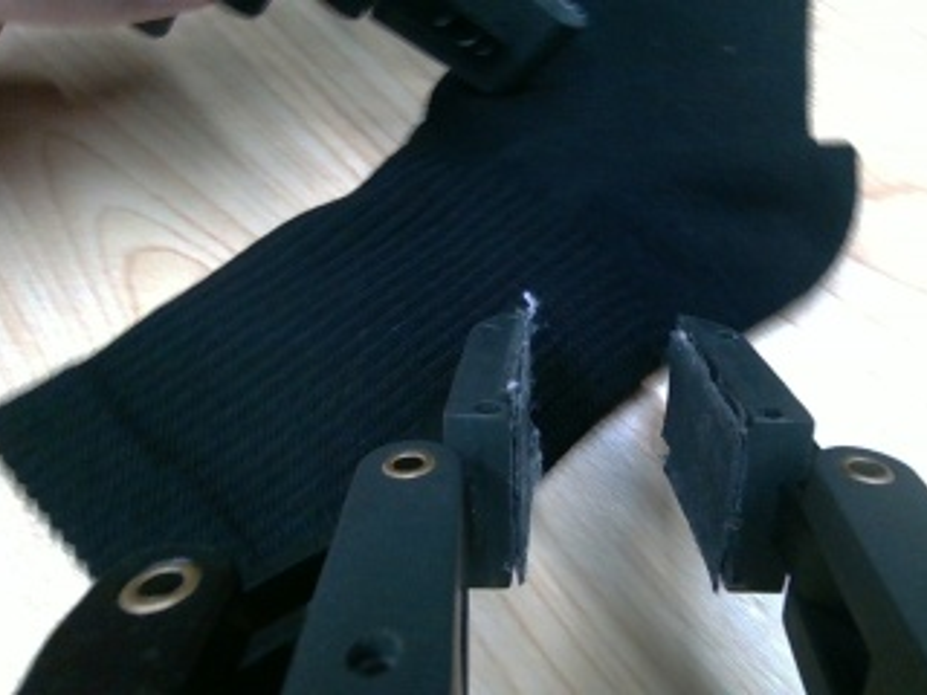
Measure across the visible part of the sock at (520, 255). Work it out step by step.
Real size ≈ 17.5 cm
Opposite edges: (77, 552), (804, 65)
Size in the image = √((804 − 77)² + (552 − 65)²) = 875 px
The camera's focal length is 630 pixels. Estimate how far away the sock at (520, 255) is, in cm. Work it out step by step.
Depth = focal length × real size ÷ size in the image = 630 × 17.5 ÷ 875 = 12.6 cm
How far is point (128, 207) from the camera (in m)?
0.137
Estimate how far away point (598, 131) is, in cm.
13.9
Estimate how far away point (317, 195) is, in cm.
13.7
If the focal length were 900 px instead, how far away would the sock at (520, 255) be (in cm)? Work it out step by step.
Depth = focal length × real size ÷ size in the image = 900 × 17.5 ÷ 875 = 18.0 cm
